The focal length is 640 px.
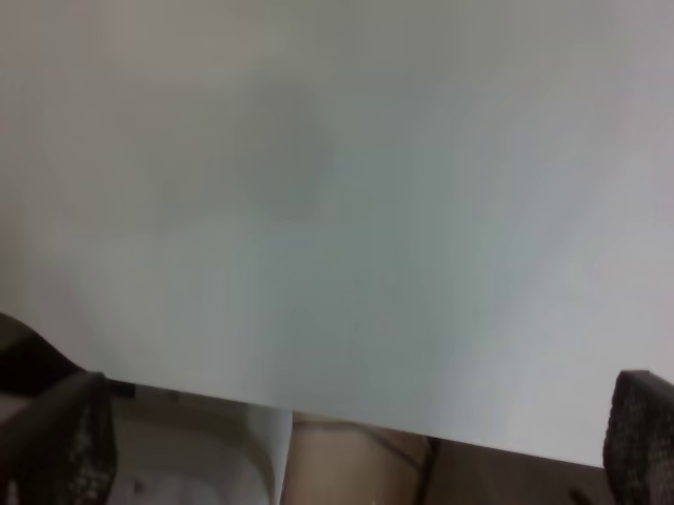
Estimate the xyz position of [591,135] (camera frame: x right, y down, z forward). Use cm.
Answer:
(11.7, -5.5, 30.1)

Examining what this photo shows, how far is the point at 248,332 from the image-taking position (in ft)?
1.06

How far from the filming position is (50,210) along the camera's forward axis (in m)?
0.31

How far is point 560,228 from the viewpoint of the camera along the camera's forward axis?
0.31m

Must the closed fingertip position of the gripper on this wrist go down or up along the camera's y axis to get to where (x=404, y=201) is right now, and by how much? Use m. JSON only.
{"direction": "up", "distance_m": 0.055}

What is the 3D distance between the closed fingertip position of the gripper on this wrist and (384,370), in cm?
21.0

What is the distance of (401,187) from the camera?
30.5 centimetres

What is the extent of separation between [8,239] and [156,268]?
7.1 centimetres

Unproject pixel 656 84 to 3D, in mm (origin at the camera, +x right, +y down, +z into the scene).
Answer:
(145, -77, 297)

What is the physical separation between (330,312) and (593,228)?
0.13m

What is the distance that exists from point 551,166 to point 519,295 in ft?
0.21

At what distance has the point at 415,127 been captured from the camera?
0.30 metres

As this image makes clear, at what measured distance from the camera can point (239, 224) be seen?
308 mm

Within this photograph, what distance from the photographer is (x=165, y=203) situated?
1.005ft

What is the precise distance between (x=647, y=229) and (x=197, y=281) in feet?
0.72

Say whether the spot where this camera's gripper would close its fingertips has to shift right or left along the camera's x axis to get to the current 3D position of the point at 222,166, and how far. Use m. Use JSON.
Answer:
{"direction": "left", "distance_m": 0.057}

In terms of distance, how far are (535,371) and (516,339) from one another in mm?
20

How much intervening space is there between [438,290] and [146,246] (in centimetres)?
14.4

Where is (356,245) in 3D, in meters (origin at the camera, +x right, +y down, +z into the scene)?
(0.008, -0.004, 0.311)

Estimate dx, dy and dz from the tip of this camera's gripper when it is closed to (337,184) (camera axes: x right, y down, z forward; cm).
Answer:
(-0.3, -6.3, 18.4)

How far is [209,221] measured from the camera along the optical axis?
12.12 inches

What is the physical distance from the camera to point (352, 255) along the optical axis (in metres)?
0.31
